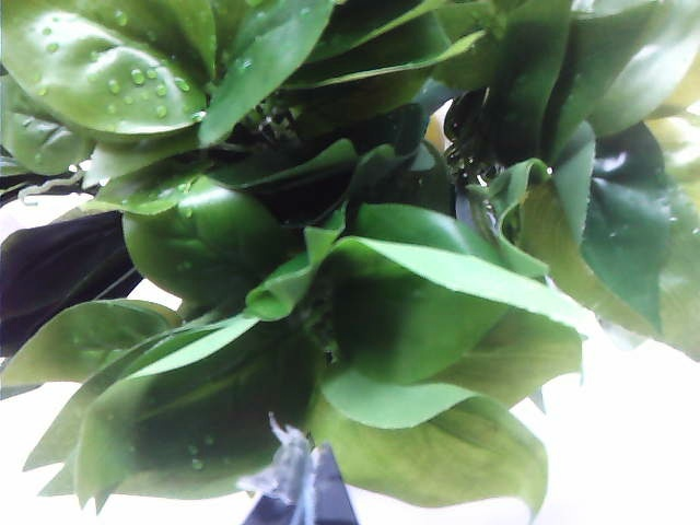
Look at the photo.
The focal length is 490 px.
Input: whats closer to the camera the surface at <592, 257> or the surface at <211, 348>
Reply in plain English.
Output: the surface at <211, 348>
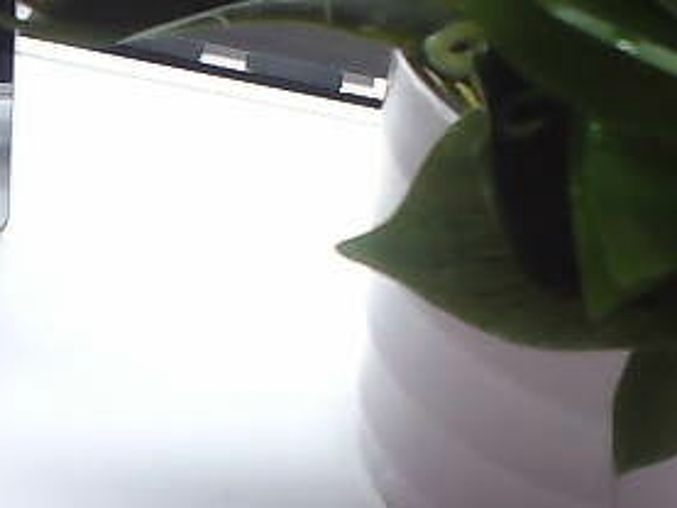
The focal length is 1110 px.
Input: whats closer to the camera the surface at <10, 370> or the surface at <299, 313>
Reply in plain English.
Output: the surface at <10, 370>
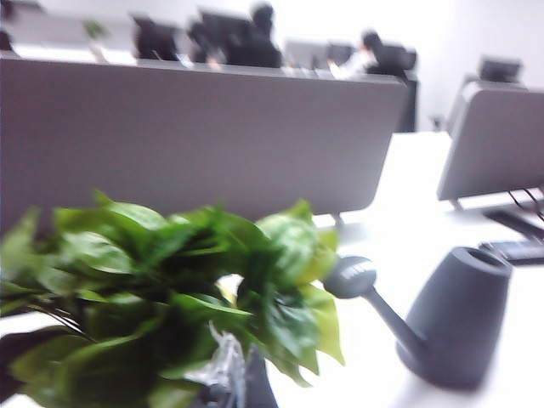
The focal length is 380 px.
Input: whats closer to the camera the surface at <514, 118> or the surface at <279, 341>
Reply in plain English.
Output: the surface at <279, 341>
